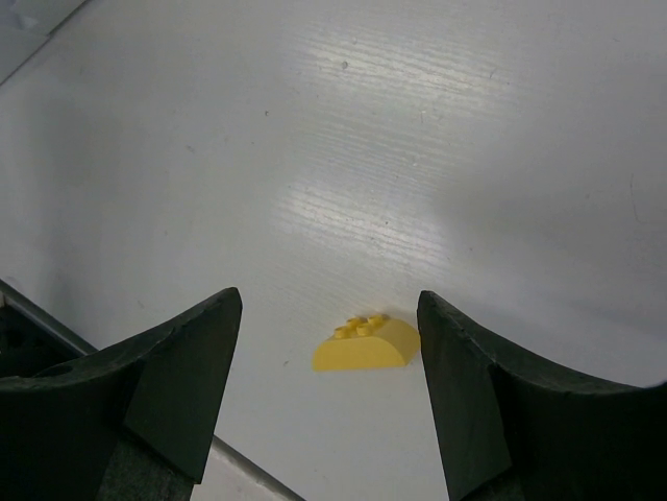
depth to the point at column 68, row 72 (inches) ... 14.1
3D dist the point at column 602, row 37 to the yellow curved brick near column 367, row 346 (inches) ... 7.4
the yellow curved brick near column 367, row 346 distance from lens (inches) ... 9.2
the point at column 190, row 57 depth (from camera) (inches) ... 11.4
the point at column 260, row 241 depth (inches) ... 11.5
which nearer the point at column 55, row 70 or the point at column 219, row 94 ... point at column 219, row 94
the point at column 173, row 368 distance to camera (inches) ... 3.7
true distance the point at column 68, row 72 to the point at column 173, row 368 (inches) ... 15.0
